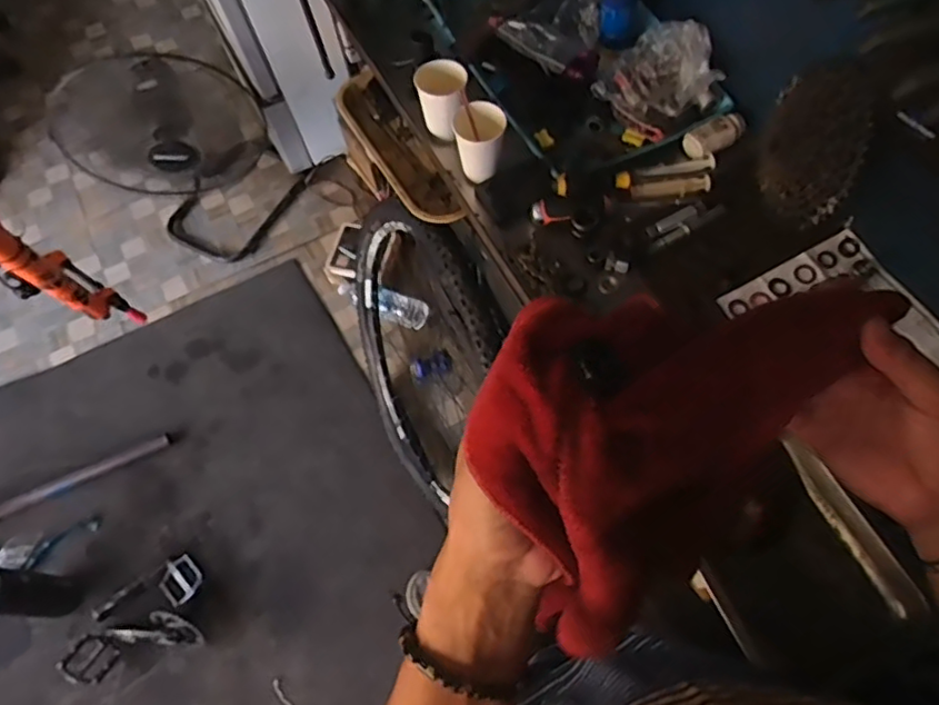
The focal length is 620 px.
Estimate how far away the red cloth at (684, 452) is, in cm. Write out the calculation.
Opposite edges: (884, 291), (577, 657)
Physical span ≈ 24.3 cm
Span in the image = sqrt((884 - 577)^2 + (657 - 291)^2) = 478 px
Depth = focal length * physical span / span in the image = 620 * 24.3 / 478 = 31.5 cm
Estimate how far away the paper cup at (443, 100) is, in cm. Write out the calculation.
Opposite edges: (441, 58), (441, 140)
Physical span ≈ 11.3 cm
Span in the image = 140 - 58 = 82 px
Depth = focal length * physical span / span in the image = 620 * 11.3 / 82 = 85.4 cm
